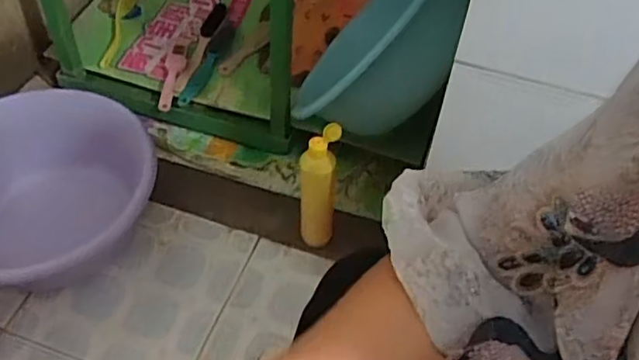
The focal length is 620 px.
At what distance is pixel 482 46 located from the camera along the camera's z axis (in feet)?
1.927

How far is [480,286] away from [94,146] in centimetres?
82.9

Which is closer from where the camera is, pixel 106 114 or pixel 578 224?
pixel 578 224

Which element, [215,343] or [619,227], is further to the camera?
[215,343]

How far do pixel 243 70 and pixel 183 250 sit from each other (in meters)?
0.376

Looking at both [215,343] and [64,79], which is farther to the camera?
[64,79]

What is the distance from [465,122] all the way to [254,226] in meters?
0.507

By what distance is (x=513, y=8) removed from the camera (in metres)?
0.561

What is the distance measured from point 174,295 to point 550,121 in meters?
0.614

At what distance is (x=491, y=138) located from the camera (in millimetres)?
654

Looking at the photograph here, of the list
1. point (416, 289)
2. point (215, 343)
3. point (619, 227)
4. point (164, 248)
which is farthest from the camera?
point (164, 248)

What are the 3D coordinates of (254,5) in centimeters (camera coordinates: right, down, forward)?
(-13.7, -37.0, 131.6)

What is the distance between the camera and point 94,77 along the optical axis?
1191 mm

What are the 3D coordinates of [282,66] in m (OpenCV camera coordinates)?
(-0.071, -0.220, 1.199)

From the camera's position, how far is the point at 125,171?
3.449 feet

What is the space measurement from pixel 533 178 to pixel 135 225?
790 millimetres

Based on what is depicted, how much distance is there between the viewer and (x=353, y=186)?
110.0cm

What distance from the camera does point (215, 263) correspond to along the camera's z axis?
3.316ft

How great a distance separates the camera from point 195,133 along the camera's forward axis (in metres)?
1.158

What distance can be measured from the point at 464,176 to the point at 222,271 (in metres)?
0.618

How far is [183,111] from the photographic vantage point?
1159 mm

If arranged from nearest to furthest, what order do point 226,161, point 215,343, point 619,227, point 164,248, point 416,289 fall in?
point 619,227, point 416,289, point 215,343, point 164,248, point 226,161

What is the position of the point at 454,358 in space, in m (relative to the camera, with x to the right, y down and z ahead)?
(0.081, 0.107, 0.371)
